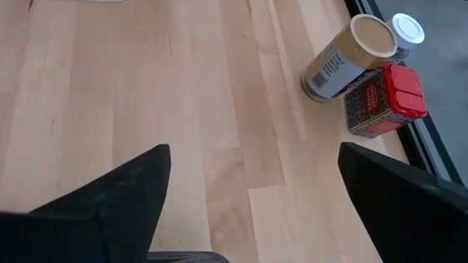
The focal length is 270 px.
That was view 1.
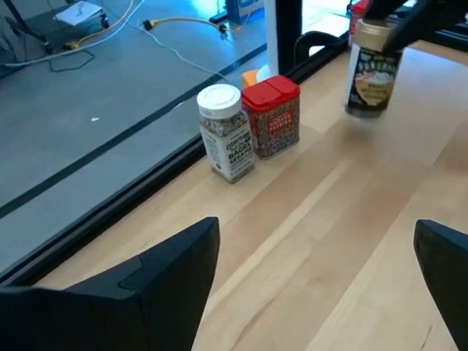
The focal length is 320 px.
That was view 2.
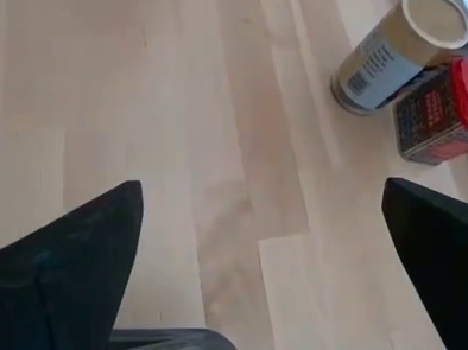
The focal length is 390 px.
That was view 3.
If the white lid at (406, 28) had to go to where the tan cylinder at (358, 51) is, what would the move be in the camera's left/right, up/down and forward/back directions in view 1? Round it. 8 cm to the left, 4 cm down and 4 cm back.
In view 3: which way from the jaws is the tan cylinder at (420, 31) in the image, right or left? Right.
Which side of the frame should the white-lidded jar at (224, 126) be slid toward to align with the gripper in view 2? Right.
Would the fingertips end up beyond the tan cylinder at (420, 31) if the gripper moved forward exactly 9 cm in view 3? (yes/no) No.
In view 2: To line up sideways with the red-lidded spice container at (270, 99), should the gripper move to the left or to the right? Left.
